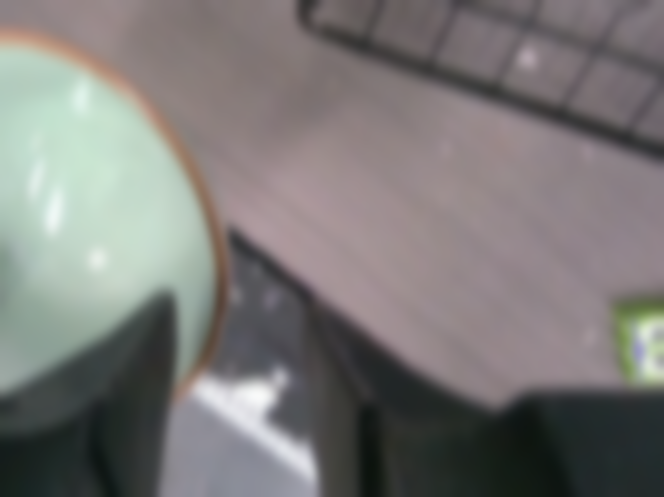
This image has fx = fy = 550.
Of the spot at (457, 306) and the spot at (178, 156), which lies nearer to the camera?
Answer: The spot at (178, 156)
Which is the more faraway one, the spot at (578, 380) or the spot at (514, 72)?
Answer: The spot at (578, 380)
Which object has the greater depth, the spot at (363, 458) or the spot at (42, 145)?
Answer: The spot at (42, 145)
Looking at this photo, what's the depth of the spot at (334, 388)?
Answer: About 3.5 inches
